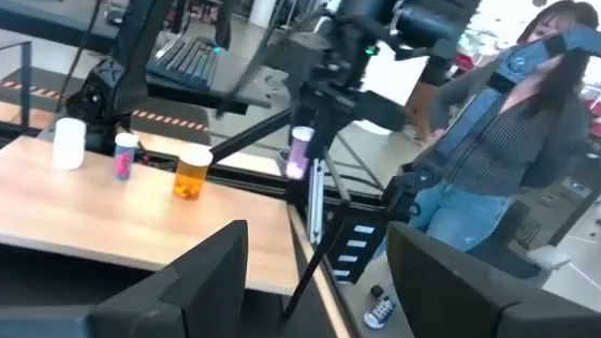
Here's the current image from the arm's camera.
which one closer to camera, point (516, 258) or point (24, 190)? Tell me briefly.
Point (24, 190).

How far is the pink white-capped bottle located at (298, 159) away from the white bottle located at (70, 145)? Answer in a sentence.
It's about 291 millimeters.

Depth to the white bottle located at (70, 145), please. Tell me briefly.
Roughly 428 millimeters.

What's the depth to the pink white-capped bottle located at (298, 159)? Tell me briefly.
About 426 millimeters.

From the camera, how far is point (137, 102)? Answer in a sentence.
That's 528 millimeters.

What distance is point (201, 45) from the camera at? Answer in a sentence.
I'd say 1157 millimeters.

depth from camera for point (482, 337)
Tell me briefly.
About 63 millimeters from the camera.

